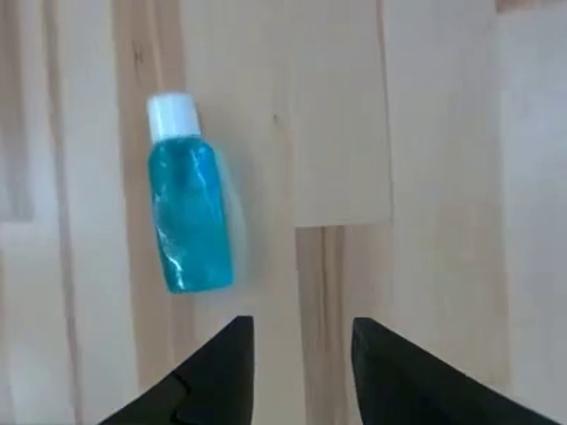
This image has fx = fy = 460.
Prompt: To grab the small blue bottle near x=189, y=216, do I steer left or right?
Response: Left

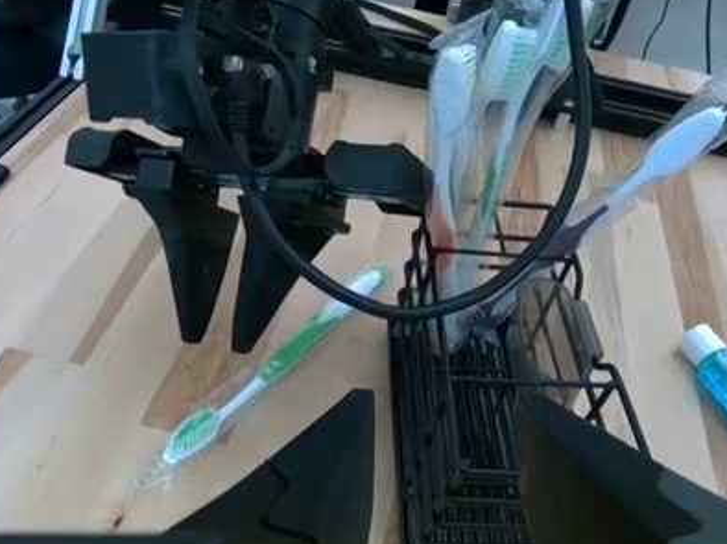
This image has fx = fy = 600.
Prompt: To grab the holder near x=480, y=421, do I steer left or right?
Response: Right

